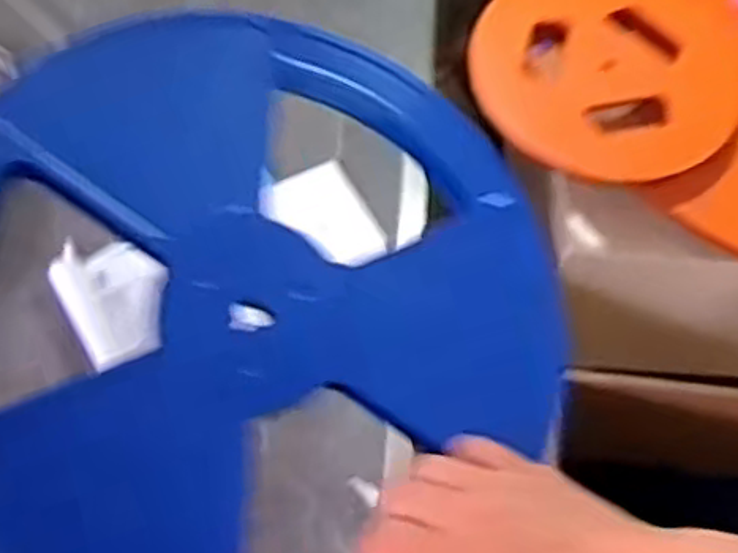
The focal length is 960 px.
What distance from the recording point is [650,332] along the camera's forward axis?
4.412 ft

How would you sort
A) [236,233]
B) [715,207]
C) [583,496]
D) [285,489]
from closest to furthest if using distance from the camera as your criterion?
[583,496] → [236,233] → [285,489] → [715,207]

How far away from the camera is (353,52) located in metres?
0.532

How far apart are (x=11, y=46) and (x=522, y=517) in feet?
2.876

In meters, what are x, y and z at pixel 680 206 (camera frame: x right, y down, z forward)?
(0.307, -0.069, 0.963)

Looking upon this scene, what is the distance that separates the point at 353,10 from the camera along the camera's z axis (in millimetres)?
1055

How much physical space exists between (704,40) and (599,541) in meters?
0.742

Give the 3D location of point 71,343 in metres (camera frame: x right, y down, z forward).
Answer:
(-0.290, 0.066, 0.934)

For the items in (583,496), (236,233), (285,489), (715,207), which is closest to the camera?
(583,496)

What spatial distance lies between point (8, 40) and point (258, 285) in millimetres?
732

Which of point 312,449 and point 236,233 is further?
point 312,449

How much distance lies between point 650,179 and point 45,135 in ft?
2.122

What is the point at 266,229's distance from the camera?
49.3 cm

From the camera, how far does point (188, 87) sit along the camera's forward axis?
0.491 metres

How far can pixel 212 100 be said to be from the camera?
1.614 ft

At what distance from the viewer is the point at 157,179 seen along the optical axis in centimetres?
48.1

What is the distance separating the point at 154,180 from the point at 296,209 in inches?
19.22

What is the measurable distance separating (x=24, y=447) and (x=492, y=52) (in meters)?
0.708

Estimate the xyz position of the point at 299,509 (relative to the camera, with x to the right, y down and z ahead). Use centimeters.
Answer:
(-6.3, 21.0, 85.8)

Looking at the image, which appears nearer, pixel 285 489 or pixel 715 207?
pixel 285 489

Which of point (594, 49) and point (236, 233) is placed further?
point (594, 49)

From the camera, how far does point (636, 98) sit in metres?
0.977

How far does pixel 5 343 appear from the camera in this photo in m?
0.858
